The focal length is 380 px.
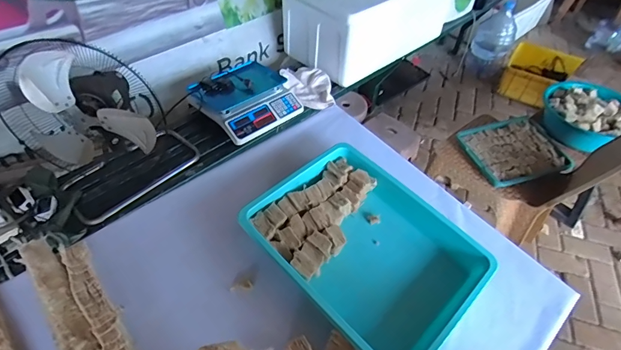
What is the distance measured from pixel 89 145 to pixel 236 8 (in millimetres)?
893

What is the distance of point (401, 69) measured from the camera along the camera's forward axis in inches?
85.66

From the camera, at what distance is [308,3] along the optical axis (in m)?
1.444

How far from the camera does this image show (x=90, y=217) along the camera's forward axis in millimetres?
1126

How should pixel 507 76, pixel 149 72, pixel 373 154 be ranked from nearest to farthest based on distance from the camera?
pixel 373 154, pixel 149 72, pixel 507 76

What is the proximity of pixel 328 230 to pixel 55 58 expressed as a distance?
0.795 metres

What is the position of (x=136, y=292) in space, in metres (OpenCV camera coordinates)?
(-0.274, 0.184, 0.590)

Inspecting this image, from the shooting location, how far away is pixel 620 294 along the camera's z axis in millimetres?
1433

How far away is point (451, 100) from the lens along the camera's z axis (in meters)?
2.174

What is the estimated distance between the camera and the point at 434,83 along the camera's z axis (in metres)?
2.259

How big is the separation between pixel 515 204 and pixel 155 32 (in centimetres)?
143.6

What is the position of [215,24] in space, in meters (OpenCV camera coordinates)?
(-0.399, -0.632, 1.585)

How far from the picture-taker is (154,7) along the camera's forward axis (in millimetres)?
1411

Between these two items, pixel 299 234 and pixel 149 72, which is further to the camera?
pixel 149 72

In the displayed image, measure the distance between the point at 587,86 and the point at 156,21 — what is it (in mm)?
1618

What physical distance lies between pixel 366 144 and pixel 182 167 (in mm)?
739

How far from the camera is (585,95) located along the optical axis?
1.336 metres

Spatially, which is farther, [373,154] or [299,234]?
[373,154]

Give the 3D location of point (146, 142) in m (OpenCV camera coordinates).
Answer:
(-0.459, -0.090, 1.055)

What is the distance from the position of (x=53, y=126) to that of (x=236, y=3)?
2.946ft

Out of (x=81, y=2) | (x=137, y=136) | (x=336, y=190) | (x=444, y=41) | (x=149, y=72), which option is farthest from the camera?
(x=444, y=41)

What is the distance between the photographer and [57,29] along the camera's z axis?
124.0 centimetres

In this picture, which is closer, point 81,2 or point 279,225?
point 279,225
